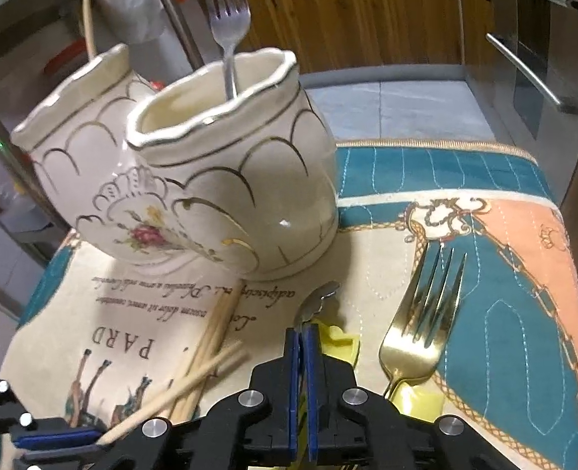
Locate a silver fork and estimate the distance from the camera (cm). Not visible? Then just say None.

(x=228, y=14), 13.5 centimeters

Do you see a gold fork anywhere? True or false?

True.

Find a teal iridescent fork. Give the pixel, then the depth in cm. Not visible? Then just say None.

None

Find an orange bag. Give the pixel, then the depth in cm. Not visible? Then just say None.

None

